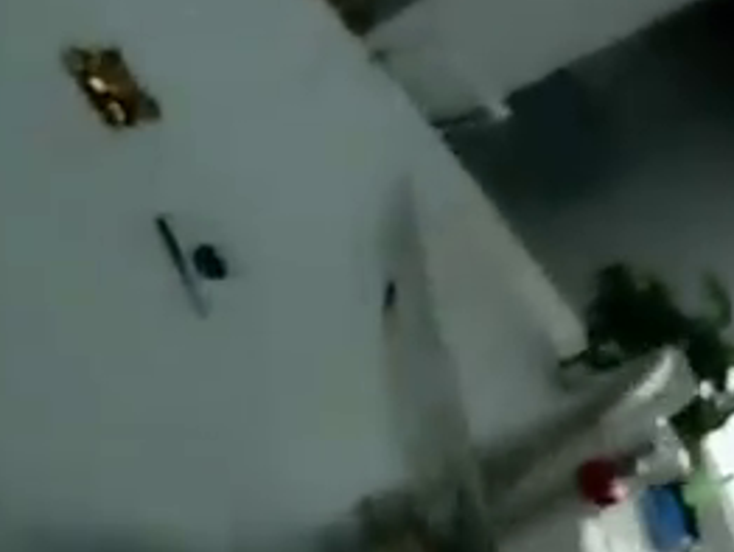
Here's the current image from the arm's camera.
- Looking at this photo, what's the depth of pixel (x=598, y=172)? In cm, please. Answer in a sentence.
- The depth of pixel (x=598, y=172) is 317.2 cm.
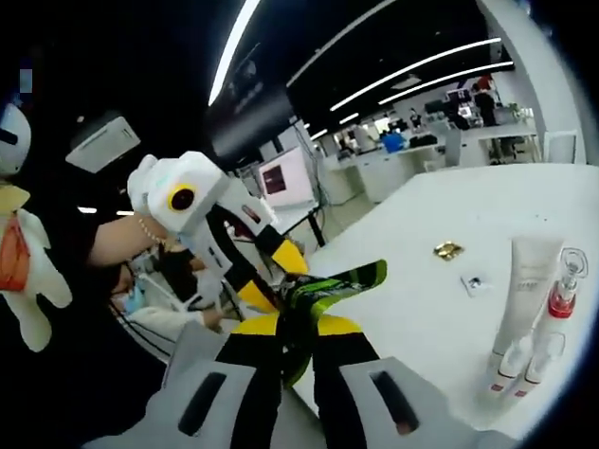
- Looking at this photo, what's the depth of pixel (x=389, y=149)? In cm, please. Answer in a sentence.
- The depth of pixel (x=389, y=149) is 253.8 cm.
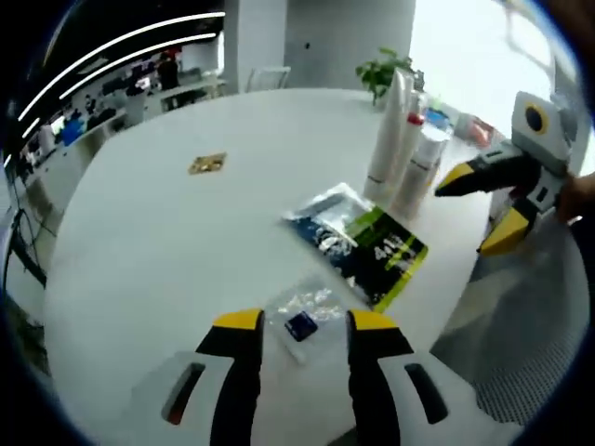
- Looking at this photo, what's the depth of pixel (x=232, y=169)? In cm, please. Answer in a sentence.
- The depth of pixel (x=232, y=169) is 31.8 cm.
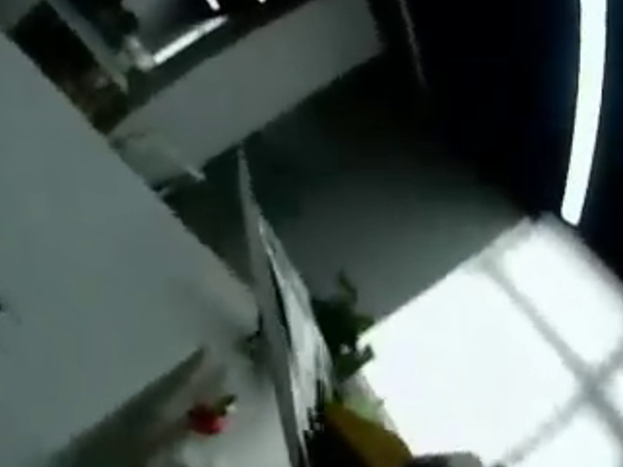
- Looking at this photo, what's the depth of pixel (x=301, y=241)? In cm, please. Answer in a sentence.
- The depth of pixel (x=301, y=241) is 322.2 cm.
